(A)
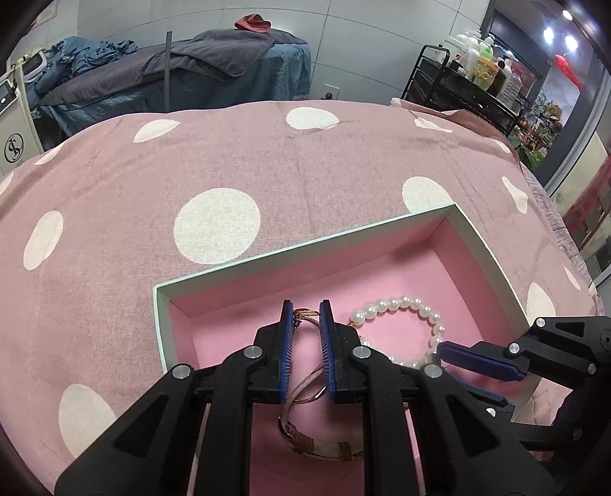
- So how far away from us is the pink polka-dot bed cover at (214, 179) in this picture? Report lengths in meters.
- 0.190 meters
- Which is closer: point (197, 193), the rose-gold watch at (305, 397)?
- The rose-gold watch at (305, 397)
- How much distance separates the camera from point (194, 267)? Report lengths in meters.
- 0.145 meters
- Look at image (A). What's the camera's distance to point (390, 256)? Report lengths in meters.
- 0.169 meters
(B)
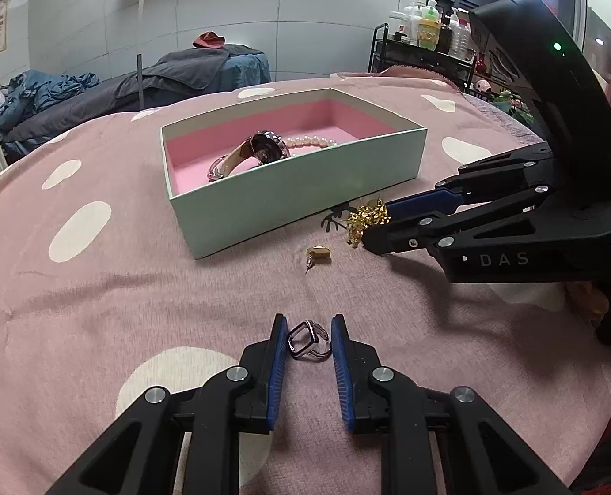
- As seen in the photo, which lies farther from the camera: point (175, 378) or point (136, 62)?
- Point (136, 62)
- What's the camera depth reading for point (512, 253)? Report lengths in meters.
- 0.075 meters
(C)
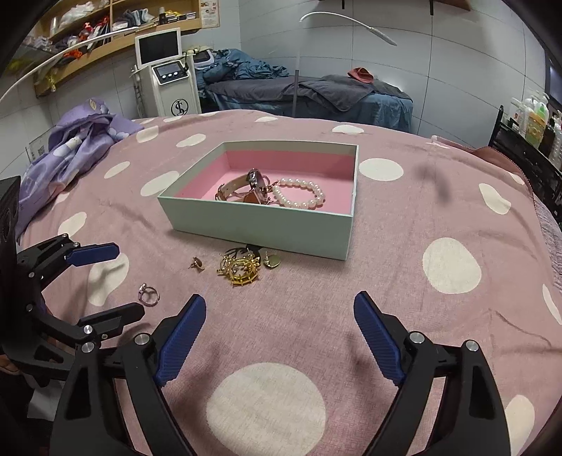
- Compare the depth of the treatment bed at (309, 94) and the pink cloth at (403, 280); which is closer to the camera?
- The pink cloth
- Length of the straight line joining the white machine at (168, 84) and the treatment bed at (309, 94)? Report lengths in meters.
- 0.987 meters
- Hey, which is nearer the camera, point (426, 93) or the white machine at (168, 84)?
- Point (426, 93)
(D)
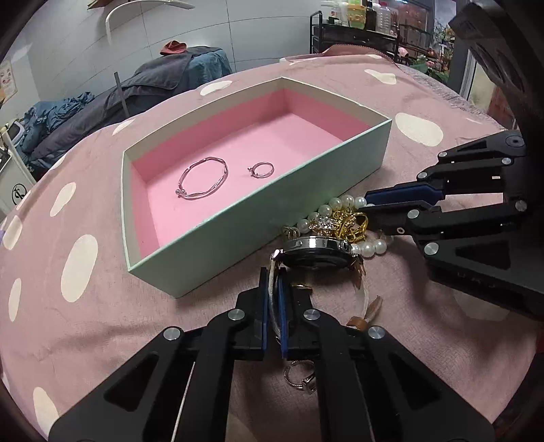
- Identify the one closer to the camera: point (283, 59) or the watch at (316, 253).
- The watch at (316, 253)
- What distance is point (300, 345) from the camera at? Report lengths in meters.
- 0.066 meters
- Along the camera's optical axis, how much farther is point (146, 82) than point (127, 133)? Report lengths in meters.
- 0.269 meters
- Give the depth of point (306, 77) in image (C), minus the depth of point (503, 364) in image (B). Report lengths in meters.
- 1.335 meters
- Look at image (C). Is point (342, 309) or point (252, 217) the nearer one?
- Point (342, 309)
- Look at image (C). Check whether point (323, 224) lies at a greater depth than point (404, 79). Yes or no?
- No
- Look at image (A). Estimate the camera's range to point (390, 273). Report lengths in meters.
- 0.162 meters
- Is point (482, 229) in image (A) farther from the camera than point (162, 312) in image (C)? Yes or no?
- Yes
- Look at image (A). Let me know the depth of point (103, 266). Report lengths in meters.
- 0.126 meters
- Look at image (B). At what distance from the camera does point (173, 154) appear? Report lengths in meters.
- 0.242 meters
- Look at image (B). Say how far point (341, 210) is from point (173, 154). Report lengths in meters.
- 0.181 meters
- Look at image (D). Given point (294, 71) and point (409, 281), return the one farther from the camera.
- Point (294, 71)
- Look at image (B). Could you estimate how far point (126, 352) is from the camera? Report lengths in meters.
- 0.104 meters
